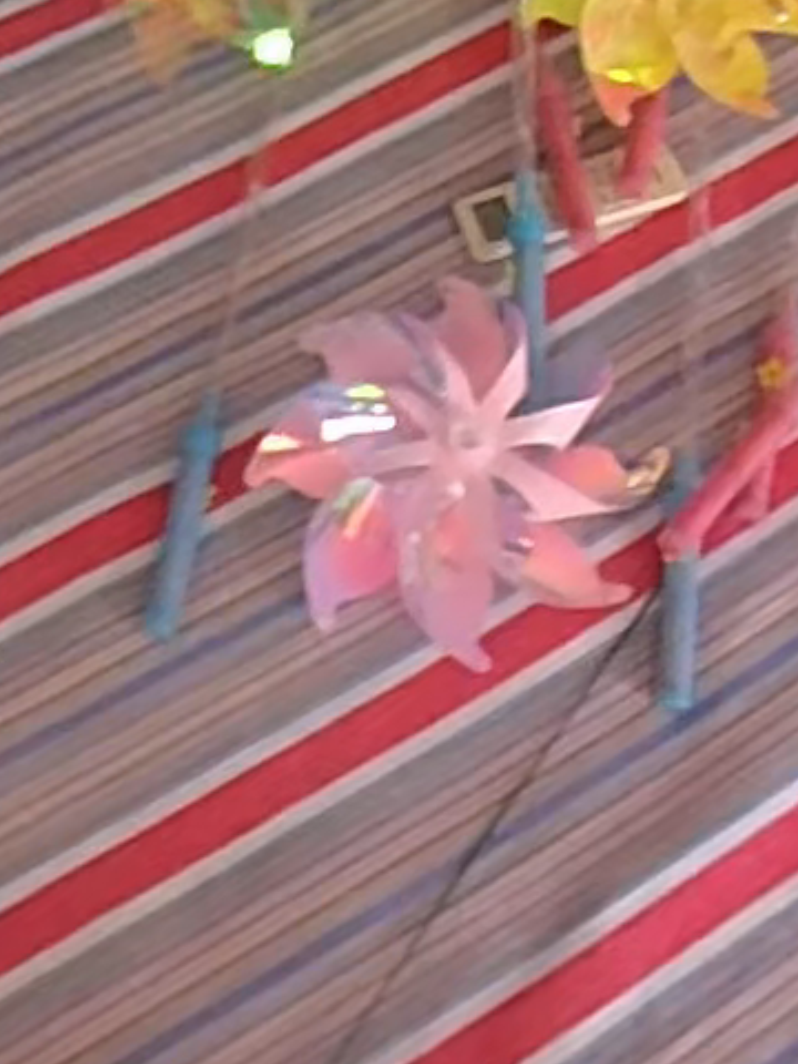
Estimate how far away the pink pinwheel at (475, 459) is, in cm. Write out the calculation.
Opposite edges: (316, 625), (668, 453)
Real size ≈ 21.4 cm
Apparent size = √((668 - 316)² + (625 - 453)²) = 392 px
Focal length ≈ 1460 px
Depth = focal length × real size / apparent size = 1460 × 21.4 / 392 = 79.7 cm
